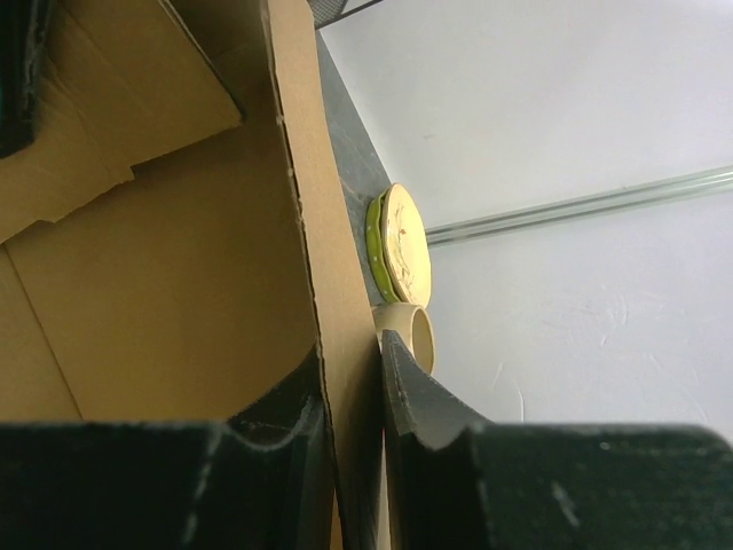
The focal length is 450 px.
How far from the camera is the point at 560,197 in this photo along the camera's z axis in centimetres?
79.5

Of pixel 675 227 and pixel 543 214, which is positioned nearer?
pixel 675 227

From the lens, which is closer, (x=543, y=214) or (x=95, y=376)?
(x=95, y=376)

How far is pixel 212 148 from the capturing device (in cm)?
16.7

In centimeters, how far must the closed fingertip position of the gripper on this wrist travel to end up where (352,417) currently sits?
4.8

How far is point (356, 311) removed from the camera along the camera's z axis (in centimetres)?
12.3

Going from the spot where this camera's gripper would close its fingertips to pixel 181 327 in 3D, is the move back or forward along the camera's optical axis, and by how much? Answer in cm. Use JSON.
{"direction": "forward", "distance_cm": 3.4}

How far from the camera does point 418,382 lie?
9.7cm

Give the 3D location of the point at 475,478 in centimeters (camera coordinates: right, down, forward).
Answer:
(0.8, 1.5, 3.4)

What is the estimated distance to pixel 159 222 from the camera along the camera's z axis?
0.178 metres

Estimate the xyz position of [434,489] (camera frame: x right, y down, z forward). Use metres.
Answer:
(0.008, 0.023, 0.049)

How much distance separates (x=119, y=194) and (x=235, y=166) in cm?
5.3

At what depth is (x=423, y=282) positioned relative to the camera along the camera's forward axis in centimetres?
74.8

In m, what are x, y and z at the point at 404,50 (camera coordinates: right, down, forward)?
(0.058, -0.323, 0.639)

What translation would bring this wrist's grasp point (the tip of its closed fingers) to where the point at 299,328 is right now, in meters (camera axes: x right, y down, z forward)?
(-0.023, -0.001, 0.021)

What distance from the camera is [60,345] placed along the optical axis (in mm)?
200

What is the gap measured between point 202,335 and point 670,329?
25.52 inches

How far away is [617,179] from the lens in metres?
0.749

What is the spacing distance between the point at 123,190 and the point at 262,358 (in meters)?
0.087

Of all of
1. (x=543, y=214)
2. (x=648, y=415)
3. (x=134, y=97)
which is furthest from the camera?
(x=543, y=214)

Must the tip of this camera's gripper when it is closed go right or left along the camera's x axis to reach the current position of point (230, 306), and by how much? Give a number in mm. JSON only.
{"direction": "left", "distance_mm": 50}

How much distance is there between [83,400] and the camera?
20.1 centimetres

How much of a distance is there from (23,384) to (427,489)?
217mm

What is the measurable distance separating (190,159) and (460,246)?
0.737 m

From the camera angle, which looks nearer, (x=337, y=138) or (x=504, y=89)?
(x=337, y=138)

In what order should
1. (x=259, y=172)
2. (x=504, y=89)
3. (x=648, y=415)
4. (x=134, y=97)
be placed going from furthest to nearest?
1. (x=504, y=89)
2. (x=648, y=415)
3. (x=259, y=172)
4. (x=134, y=97)
